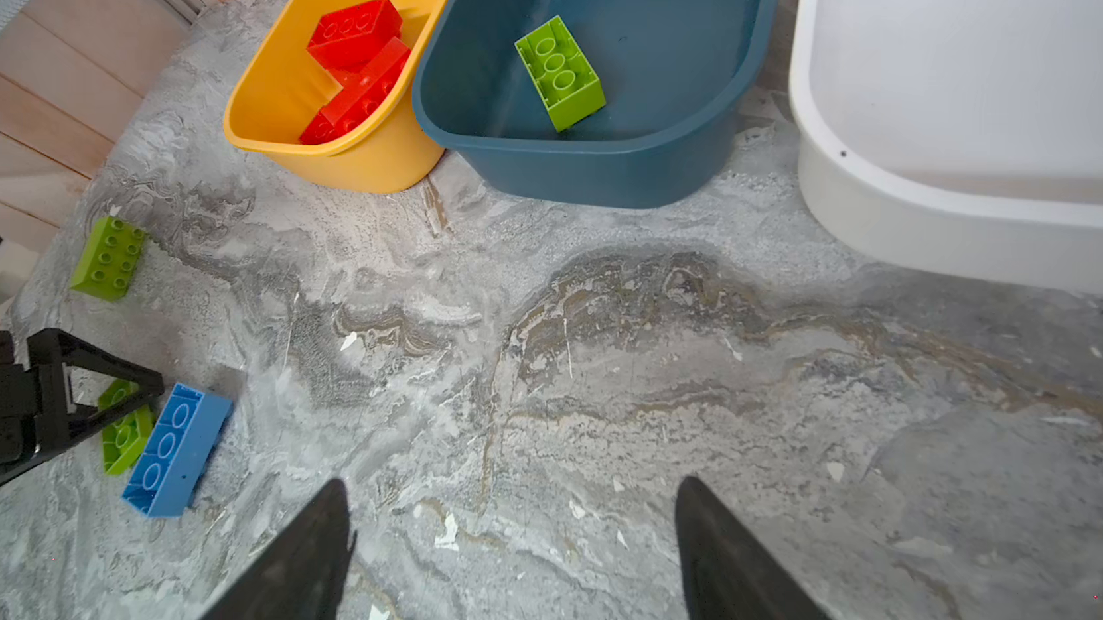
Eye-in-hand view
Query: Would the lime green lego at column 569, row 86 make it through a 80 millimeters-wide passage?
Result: Yes.
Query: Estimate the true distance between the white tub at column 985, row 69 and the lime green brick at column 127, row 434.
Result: Looks like 521 millimeters.
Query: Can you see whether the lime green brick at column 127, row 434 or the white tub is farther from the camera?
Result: It's the lime green brick.
